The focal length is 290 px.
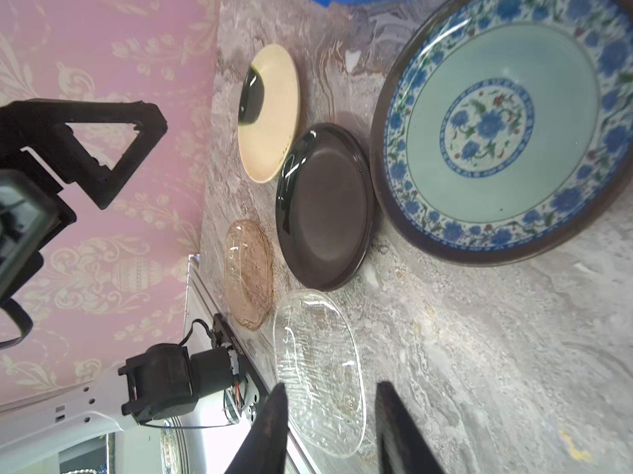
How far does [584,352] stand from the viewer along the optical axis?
0.456 ft

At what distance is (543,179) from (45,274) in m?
0.77

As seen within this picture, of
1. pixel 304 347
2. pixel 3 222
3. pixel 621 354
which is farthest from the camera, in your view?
pixel 304 347

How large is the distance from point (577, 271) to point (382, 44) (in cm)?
20.4

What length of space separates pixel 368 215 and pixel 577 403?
161mm

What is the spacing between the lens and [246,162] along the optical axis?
40.4 centimetres

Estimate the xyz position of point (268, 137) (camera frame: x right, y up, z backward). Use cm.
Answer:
(-6.1, 12.0, -37.5)

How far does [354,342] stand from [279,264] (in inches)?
5.80

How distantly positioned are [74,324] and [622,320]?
83.2 centimetres

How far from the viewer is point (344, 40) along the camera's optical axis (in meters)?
0.27

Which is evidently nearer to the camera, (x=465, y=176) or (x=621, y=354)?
(x=621, y=354)

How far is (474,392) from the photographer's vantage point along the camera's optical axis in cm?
18.3

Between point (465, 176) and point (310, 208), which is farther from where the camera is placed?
point (310, 208)

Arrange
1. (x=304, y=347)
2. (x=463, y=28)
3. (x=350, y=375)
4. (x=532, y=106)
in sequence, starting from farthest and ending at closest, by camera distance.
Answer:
(x=304, y=347) → (x=350, y=375) → (x=463, y=28) → (x=532, y=106)

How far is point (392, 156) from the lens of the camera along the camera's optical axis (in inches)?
8.60

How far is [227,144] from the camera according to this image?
497 millimetres

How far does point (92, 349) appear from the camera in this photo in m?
0.66

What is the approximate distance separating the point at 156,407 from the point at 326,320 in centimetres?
26.9

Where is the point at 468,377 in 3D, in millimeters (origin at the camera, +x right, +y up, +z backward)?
(101, -87, -185)

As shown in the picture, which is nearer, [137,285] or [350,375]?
[350,375]

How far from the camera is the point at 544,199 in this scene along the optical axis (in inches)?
5.76

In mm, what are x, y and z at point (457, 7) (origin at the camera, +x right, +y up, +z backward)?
(85, 129, -169)

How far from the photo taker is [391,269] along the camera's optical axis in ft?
0.77
